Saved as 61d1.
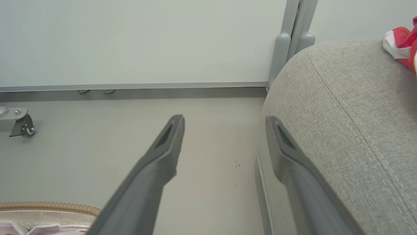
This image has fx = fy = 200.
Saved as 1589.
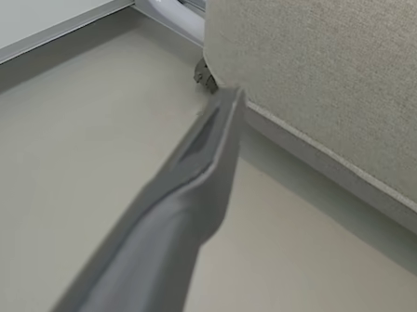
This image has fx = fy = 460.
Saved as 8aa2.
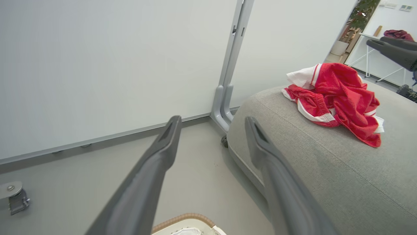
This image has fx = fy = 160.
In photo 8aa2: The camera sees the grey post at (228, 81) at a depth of 82.8 cm.
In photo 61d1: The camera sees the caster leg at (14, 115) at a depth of 61.4 cm.
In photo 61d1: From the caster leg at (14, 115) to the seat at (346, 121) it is 83.4 cm.
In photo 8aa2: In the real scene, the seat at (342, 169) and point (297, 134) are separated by 12.6 cm, point to point.
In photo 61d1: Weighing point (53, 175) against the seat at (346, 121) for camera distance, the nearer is the seat at (346, 121).
